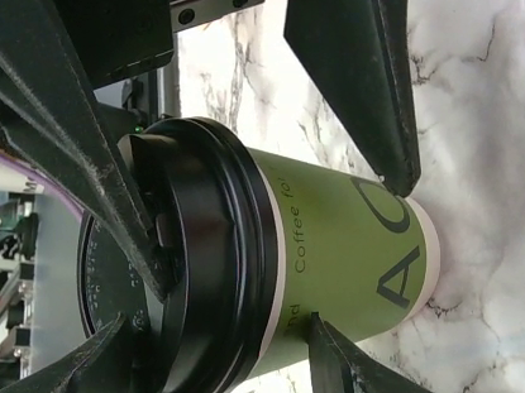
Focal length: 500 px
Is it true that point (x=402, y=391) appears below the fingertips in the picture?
Yes.

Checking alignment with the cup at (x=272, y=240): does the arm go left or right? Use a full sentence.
Relative to my fingers, the cup at (x=272, y=240) is on my right.

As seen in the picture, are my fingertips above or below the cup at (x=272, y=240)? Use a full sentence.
The fingertips appear below the cup at (x=272, y=240) in the picture.

